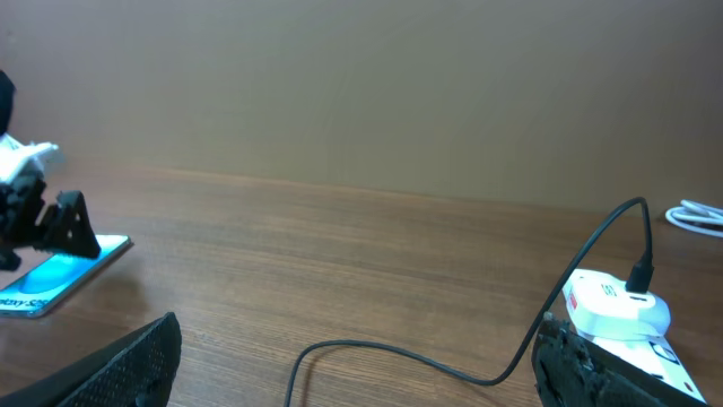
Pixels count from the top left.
Give the lateral move that would center the gripper on the phone seen at (31, 295).
Answer: left: 0.339 m
What is the depth gap between the gripper fingertips and the phone seen at (31, 295), along the approach direction only?
Answer: about 0.227 m
